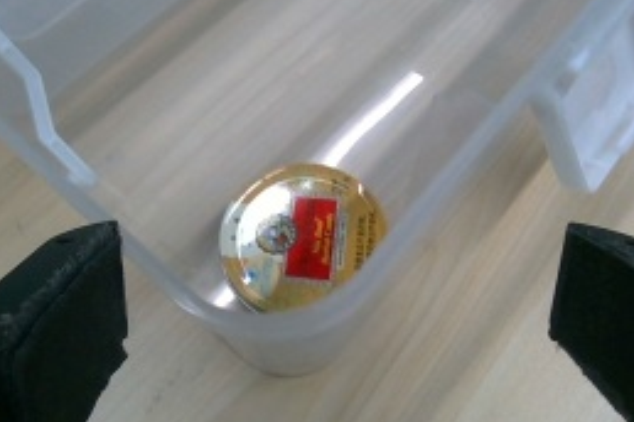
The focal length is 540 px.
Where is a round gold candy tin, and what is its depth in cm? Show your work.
Pixel: (305, 222)
Edge pixels: (232, 284), (362, 187)
Size in the image = √((362 − 232)² + (284 − 187)²) = 162 px
Actual size ≈ 6.8 cm
Distance from the camera = focal length × actual size / size in the image = 540 × 6.8 / 162 = 22.7 cm
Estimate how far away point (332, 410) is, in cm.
21.4
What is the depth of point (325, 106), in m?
0.28
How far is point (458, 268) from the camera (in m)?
0.24
